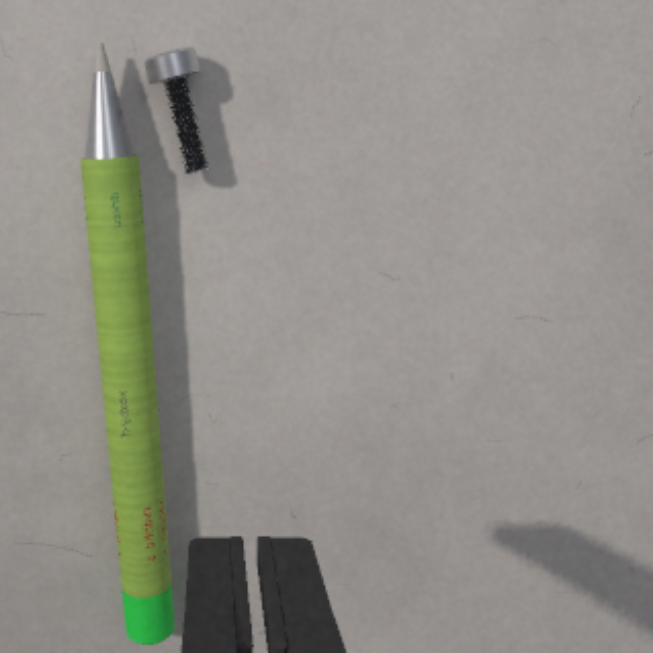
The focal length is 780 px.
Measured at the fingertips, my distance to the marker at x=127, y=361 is 2.8 inches.
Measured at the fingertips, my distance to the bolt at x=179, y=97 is 3.8 inches.
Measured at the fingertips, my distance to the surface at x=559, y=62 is 5.0 inches.
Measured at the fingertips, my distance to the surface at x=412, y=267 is 3.6 inches.
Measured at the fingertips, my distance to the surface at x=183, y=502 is 3.4 inches.
